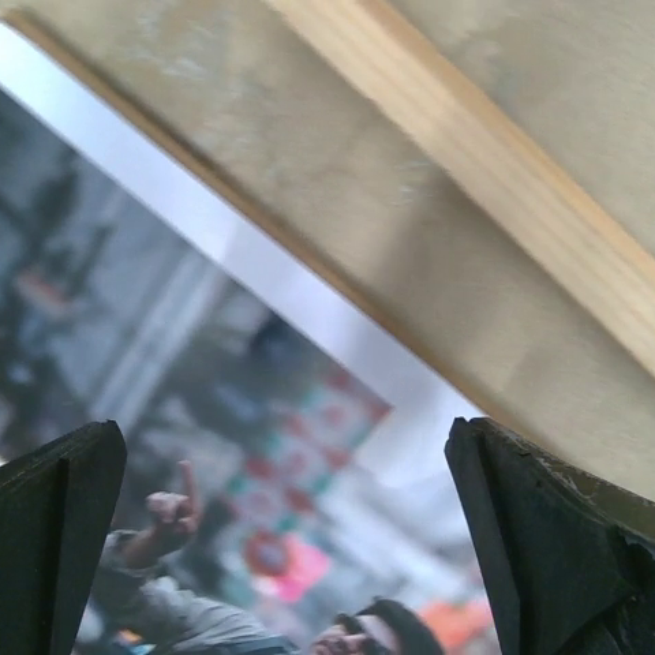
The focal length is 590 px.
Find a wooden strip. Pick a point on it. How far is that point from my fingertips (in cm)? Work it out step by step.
Where the fingertips would meet: at (290, 432), depth: about 14.8 cm
Wooden strip: at (354, 30), depth: about 15.7 cm
Forward = object depth - fingertip depth = 15.7 - 14.8 = 0.9 cm
Right of the fingertips: about 1.7 cm
Down from the fingertips: about -10.6 cm
Straight-line distance = sqrt(forward^2 + right^2 + down^2) = sqrt(0.9^2 + 1.7^2 + (-10.6)^2) = 10.8 cm
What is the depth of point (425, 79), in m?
0.154
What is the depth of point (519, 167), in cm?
15.5
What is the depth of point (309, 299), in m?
0.178
